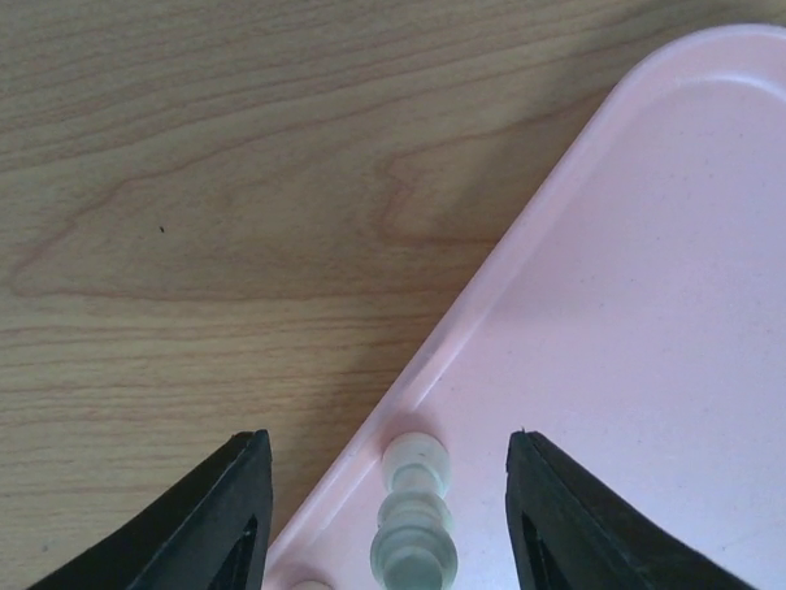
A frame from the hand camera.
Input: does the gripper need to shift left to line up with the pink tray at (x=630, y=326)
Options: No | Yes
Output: No
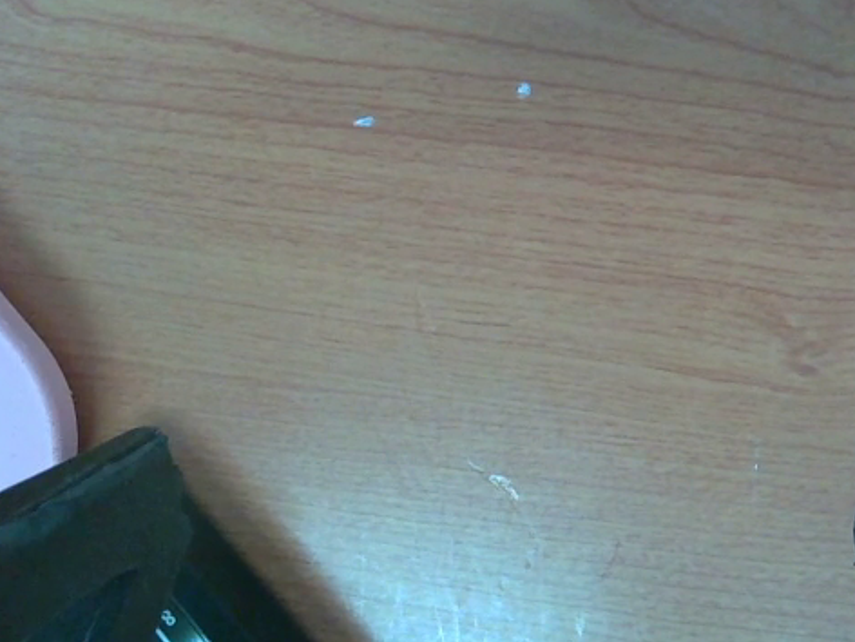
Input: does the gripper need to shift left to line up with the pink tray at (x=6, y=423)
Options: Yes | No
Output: Yes
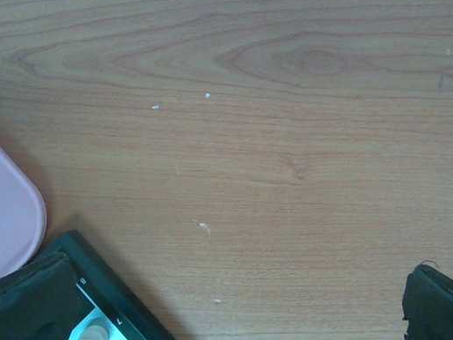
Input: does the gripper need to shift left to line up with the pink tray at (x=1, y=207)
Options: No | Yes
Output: Yes
